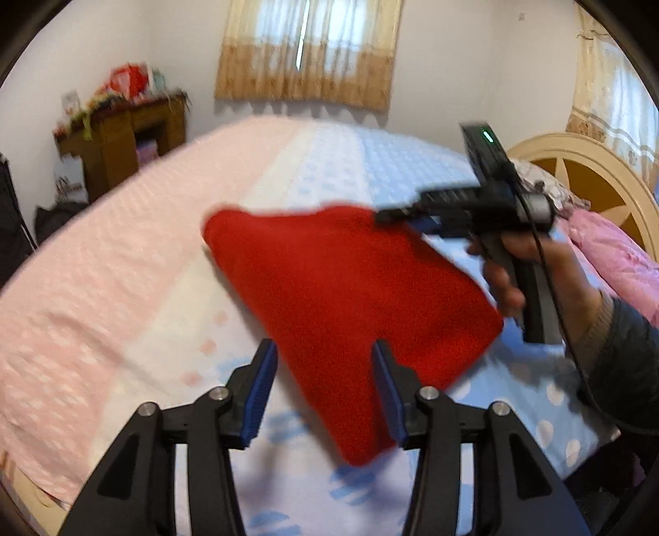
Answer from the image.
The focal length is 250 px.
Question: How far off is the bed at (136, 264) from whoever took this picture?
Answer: 24.7 centimetres.

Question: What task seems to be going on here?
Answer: Handling or folding cloth with grippers

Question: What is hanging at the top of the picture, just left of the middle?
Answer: It is a pair of cream and tan curtains drawn over a window.

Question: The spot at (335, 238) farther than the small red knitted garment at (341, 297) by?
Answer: 4.4 centimetres.

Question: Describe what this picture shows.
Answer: In a bedroom, a hand-held gripper pinches a piece of fabric above a large bed with pastel bedding, while another gripper's dark jaws show at the bottom of the view.

